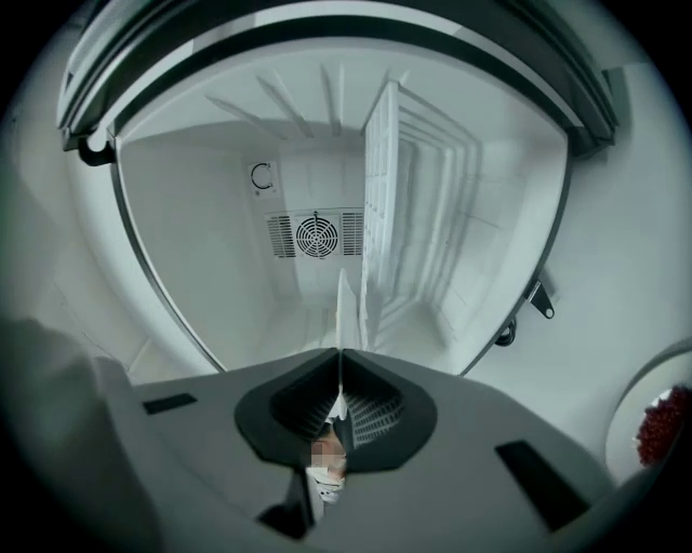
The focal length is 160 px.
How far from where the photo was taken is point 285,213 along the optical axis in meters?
0.289

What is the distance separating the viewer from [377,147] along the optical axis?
127mm

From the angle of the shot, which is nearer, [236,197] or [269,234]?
[236,197]

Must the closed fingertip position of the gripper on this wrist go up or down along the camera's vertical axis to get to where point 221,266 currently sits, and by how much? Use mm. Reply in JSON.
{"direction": "up", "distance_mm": 63}

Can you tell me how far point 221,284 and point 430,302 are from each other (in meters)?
0.413

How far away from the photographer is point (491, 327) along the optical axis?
181 mm

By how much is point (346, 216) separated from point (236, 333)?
28.7 centimetres

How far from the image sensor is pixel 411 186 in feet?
0.875

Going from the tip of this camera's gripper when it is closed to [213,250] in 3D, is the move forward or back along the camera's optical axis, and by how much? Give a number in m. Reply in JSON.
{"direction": "forward", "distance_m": 0.092}

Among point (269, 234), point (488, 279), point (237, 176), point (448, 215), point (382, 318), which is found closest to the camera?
point (488, 279)

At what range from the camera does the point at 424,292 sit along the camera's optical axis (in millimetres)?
372

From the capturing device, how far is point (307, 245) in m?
0.318

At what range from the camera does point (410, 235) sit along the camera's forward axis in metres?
0.318

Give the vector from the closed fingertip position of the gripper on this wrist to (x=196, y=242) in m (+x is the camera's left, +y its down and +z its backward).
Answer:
(0.183, -0.092, -0.059)

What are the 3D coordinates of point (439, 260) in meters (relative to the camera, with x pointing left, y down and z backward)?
(-0.195, -0.024, -0.308)

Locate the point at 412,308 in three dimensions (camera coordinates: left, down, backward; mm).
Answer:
(-166, 88, -377)

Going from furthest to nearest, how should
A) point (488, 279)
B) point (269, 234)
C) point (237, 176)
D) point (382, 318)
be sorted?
point (382, 318)
point (269, 234)
point (237, 176)
point (488, 279)

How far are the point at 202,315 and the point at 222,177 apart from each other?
0.205 m

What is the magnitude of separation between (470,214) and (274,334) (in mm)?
431

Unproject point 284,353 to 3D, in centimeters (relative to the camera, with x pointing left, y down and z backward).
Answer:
(11.5, 15.7, -28.5)

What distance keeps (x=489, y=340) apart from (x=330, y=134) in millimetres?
383

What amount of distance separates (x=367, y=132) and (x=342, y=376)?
259 millimetres

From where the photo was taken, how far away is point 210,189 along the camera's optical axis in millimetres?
176

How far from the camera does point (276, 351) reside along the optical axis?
289mm

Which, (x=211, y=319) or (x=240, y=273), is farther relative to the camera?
(x=240, y=273)

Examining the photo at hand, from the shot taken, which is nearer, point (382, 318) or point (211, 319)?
point (211, 319)

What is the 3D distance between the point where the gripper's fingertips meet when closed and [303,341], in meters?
0.235
